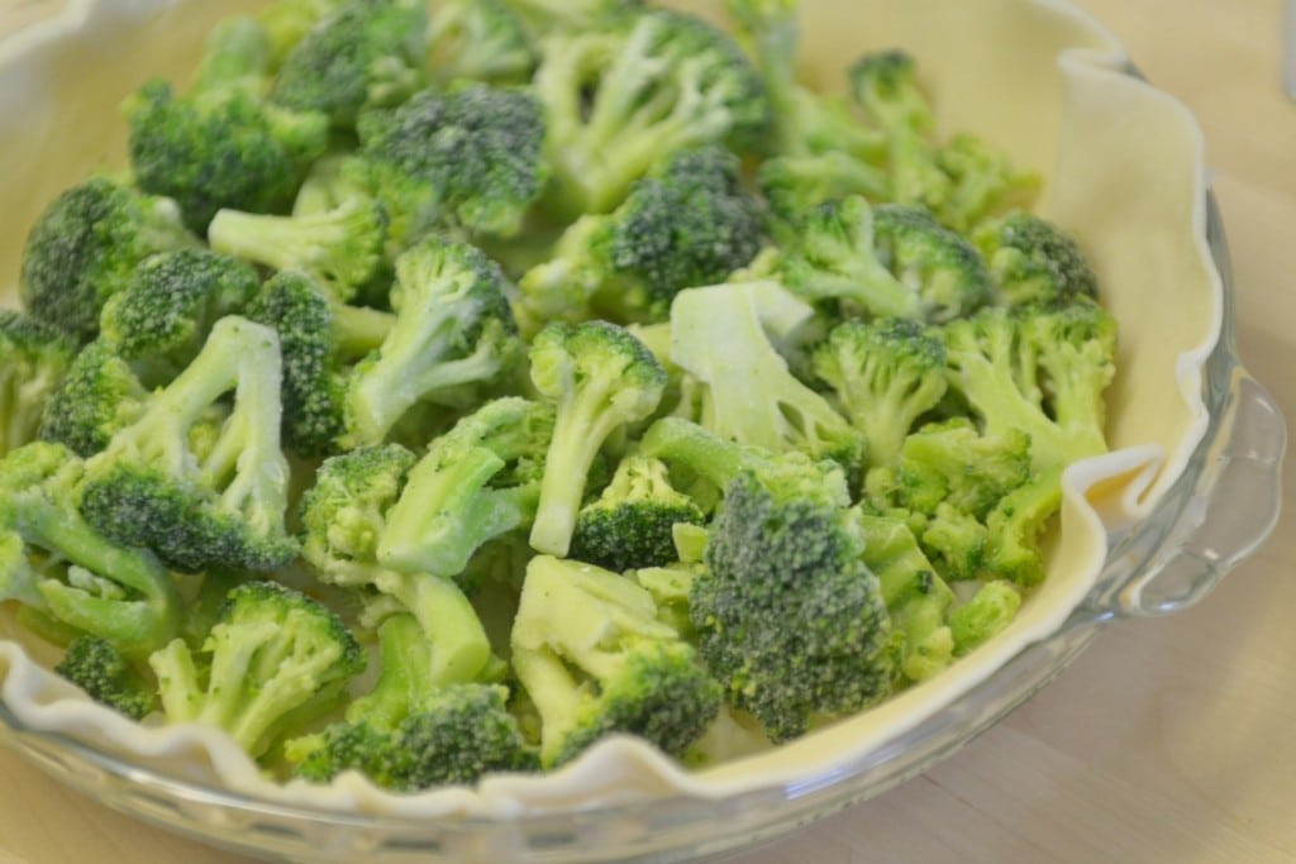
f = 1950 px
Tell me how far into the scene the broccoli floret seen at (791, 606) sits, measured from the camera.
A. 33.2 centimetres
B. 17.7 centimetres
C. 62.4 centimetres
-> A. 33.2 centimetres
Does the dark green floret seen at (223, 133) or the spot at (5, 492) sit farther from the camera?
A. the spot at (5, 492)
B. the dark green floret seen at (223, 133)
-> B. the dark green floret seen at (223, 133)
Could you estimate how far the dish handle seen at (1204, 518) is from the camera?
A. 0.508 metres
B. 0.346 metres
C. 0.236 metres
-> B. 0.346 metres
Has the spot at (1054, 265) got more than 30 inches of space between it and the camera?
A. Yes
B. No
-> B. No
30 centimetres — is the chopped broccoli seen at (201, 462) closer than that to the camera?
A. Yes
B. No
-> B. No
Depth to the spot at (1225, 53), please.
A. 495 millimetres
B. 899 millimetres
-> A. 495 millimetres
